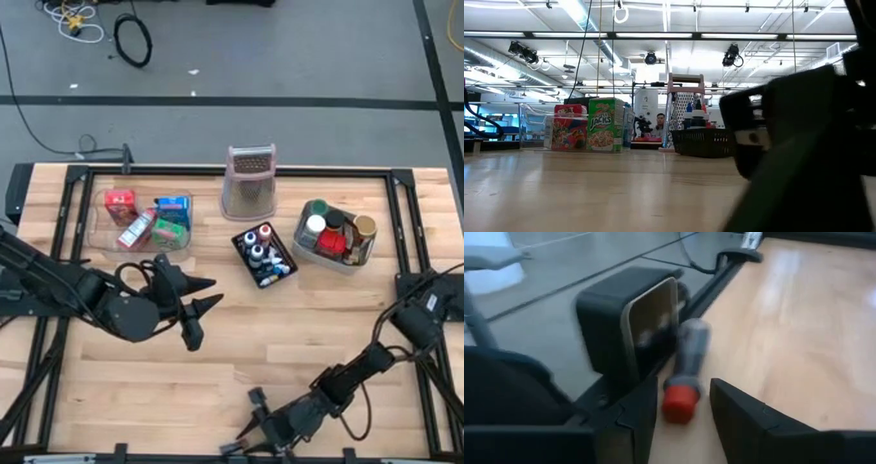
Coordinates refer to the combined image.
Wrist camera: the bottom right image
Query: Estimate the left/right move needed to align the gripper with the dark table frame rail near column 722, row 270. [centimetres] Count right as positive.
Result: 6
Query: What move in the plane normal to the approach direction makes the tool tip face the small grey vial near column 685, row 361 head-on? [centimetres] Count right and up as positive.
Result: (0, 1)
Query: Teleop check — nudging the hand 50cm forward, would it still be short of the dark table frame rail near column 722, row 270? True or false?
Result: False
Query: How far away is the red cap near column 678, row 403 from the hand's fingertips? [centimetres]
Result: 2
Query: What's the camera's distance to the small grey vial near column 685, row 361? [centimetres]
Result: 11
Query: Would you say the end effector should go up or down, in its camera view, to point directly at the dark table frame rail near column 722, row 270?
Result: up
